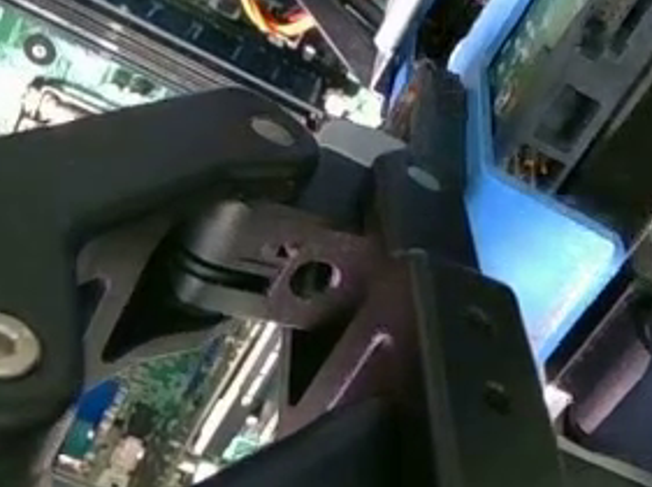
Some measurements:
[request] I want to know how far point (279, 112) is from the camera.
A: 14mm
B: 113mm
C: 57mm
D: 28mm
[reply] B
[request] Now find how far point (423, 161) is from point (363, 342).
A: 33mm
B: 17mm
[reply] A
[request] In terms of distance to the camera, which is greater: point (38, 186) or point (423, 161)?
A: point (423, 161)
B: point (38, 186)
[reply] A
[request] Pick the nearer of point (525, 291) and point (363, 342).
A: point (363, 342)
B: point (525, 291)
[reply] A
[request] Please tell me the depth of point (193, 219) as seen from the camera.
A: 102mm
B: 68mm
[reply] A
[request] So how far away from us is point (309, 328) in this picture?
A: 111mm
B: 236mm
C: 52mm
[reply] A
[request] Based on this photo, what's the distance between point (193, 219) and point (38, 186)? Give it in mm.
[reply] 20mm
